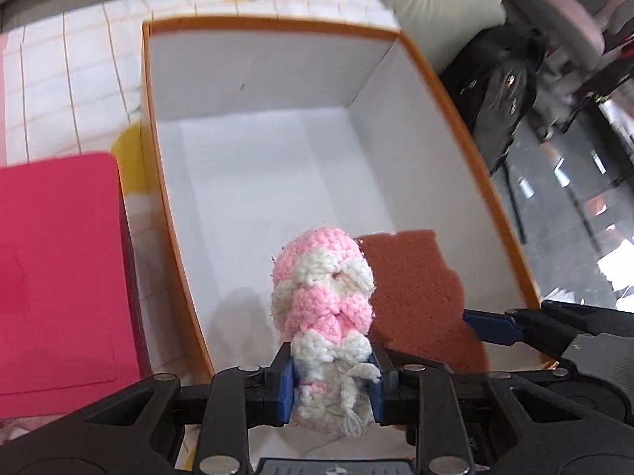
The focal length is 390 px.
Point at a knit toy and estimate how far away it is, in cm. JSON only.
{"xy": [321, 300], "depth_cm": 13.3}
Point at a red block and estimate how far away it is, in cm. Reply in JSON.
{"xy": [20, 276], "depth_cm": 12.3}
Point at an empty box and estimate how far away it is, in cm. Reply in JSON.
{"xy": [281, 163], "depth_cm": 32.7}
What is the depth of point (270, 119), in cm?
33.7
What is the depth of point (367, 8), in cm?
47.6
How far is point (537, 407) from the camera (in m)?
0.080
